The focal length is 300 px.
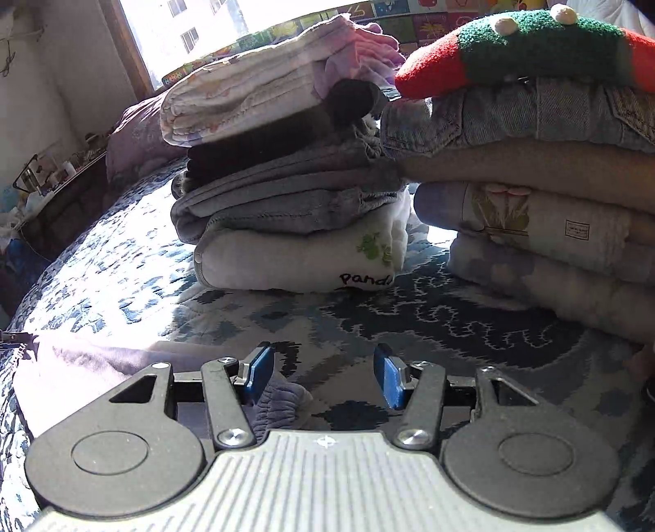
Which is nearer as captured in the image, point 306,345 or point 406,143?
point 406,143

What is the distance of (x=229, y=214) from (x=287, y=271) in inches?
3.35

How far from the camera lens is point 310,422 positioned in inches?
7.13

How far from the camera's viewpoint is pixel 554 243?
5.94 inches

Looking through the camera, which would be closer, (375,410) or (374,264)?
(375,410)

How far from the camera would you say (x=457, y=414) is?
14.4 cm

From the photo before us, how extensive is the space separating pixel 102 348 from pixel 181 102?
1.000 feet

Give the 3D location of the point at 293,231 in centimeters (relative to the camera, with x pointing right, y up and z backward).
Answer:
(-2.6, 3.9, -25.5)

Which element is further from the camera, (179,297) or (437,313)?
(179,297)

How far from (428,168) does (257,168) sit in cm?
14.4

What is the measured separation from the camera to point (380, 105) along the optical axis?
0.22 meters

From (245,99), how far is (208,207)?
0.375 ft

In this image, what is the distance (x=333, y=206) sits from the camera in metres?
0.23

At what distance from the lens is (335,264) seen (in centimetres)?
23.8

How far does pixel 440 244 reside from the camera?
0.889 feet

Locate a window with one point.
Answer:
(197, 29)

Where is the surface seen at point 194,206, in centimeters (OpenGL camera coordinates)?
(-13.8, 7.4, -29.8)

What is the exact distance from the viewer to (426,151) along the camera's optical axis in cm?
17.5
